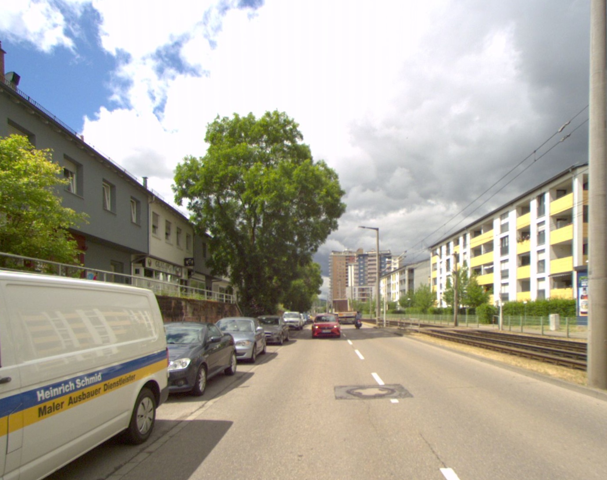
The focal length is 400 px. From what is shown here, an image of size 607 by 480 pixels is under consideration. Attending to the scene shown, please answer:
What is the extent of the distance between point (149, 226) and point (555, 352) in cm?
1981

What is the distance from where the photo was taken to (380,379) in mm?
9407

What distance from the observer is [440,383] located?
851cm

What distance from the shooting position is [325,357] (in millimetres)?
13960

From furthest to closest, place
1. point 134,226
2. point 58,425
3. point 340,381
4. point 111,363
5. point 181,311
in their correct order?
1. point 134,226
2. point 181,311
3. point 340,381
4. point 111,363
5. point 58,425

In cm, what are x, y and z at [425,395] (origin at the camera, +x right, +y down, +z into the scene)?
(243, 305, 736)

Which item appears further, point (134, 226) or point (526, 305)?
point (526, 305)

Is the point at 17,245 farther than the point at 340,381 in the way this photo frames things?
No

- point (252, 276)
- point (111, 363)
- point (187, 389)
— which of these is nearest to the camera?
point (111, 363)

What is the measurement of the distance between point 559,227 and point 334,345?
97.6ft

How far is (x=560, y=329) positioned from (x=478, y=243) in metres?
30.9

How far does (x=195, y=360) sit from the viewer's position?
7.45 metres

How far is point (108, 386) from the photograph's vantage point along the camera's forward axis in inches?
156

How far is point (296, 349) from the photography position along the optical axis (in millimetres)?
17585

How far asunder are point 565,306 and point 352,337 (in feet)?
56.8

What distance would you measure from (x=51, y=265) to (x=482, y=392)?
911cm

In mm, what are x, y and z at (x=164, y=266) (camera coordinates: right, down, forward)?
(-8169, 1706, 24275)

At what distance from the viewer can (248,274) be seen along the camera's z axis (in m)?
27.8

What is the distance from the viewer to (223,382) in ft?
31.2

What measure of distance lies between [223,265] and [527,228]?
3347 centimetres

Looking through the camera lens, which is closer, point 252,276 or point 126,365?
point 126,365

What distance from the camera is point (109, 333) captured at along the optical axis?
4283 millimetres

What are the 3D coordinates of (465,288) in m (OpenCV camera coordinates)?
(21.57, 6.47, 51.39)
